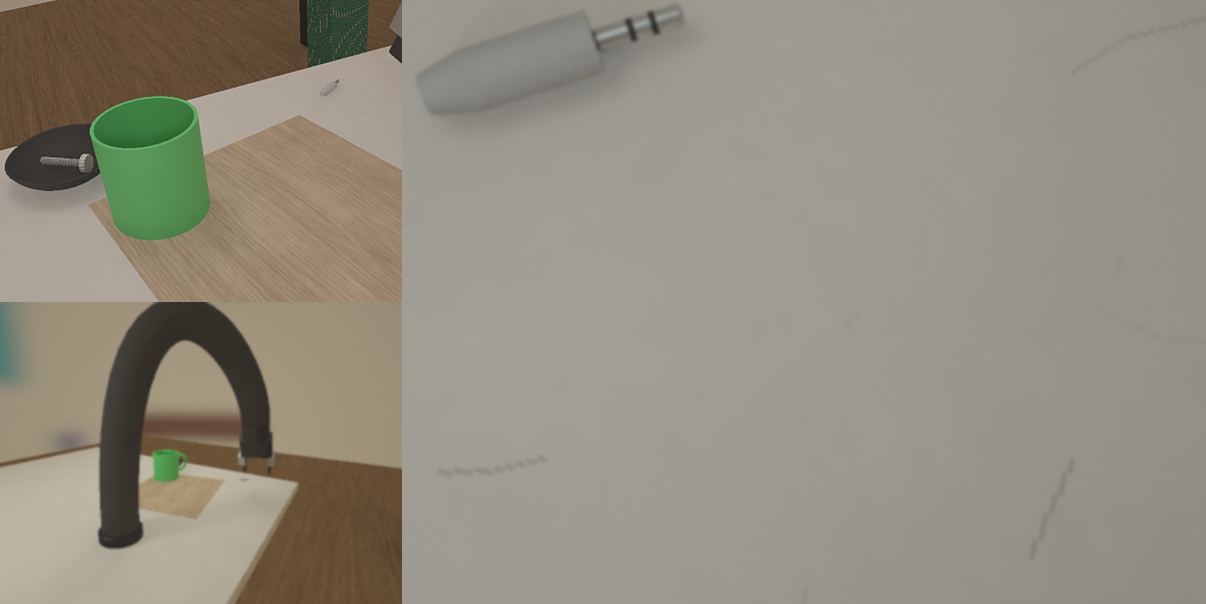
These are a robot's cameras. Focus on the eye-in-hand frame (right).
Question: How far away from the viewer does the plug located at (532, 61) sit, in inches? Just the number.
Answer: 6.3

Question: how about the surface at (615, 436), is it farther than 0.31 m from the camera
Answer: No.

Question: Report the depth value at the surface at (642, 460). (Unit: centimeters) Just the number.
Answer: 16.7

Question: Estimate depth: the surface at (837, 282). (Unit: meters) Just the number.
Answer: 0.170

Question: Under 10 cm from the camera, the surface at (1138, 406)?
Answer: No.

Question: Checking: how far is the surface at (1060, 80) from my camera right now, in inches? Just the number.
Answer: 6.9

